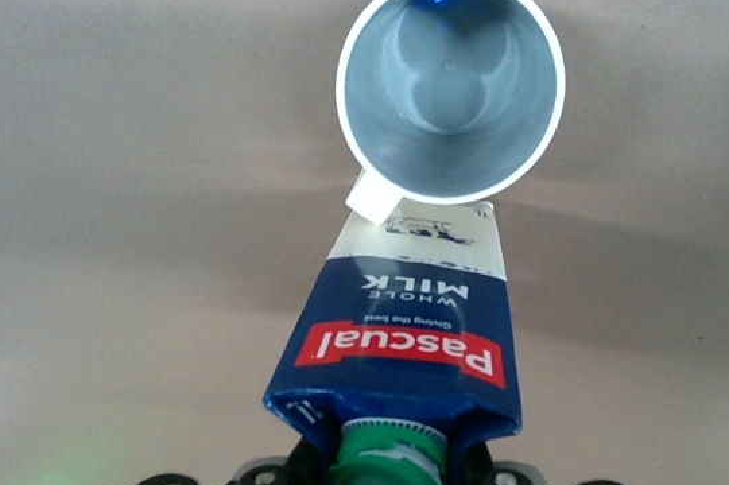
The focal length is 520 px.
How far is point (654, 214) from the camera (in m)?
0.30
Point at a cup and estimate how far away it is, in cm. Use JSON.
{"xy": [450, 81], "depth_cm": 27.3}
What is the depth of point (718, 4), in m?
0.25
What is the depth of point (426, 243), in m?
0.21
